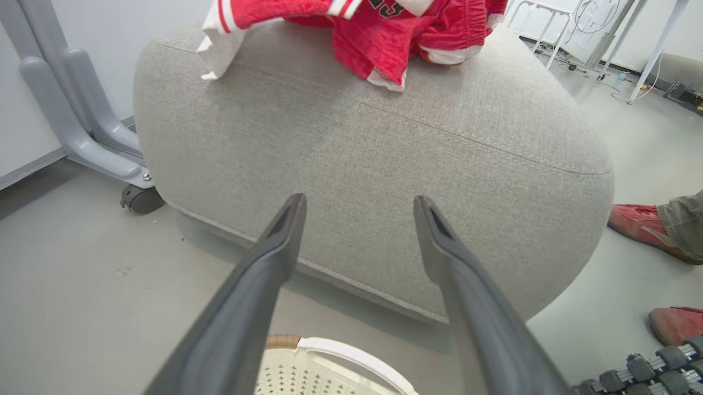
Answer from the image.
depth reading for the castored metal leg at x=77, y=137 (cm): 47.1
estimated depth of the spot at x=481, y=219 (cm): 23.0
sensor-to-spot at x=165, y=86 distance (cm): 27.4
